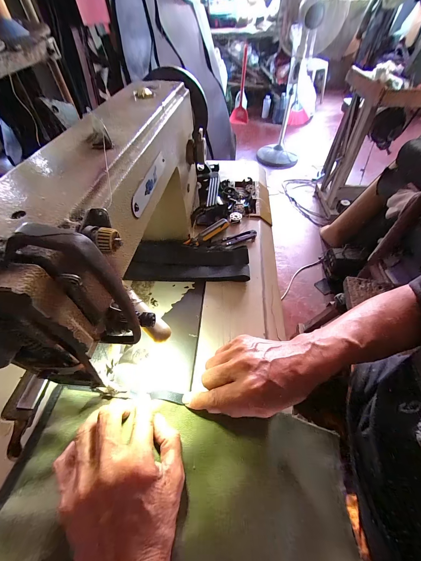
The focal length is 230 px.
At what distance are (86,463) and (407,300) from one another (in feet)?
1.32

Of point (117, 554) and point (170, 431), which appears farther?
point (170, 431)

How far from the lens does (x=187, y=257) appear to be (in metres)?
0.39

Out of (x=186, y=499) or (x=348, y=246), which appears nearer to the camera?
(x=186, y=499)

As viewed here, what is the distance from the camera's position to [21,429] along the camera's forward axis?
0.25 metres

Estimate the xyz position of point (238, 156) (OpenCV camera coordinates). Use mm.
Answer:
(310, -1381, 2541)

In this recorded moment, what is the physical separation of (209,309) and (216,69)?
46.25 inches

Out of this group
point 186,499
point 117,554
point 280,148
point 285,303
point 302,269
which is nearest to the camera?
point 117,554

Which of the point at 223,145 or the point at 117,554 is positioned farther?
the point at 223,145

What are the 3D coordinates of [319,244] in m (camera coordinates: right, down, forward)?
(0.742, -0.243, 1.556)

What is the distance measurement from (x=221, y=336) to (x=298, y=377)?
11.5 cm

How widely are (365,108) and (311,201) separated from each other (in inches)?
28.87

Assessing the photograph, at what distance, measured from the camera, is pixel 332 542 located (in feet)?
0.67

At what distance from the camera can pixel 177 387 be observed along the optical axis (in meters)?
0.27

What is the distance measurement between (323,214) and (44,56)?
1807 millimetres

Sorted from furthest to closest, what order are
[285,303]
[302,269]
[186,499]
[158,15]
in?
1. [302,269]
2. [285,303]
3. [158,15]
4. [186,499]

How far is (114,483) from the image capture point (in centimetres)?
17.0

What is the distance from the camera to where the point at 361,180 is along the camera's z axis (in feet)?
6.02

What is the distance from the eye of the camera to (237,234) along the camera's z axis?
17.46 inches

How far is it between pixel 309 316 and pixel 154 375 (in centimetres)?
105.5

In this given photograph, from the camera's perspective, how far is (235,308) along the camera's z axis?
1.122ft

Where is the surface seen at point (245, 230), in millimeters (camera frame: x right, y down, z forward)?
(70, -101, 458)

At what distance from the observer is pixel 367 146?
5.284 ft
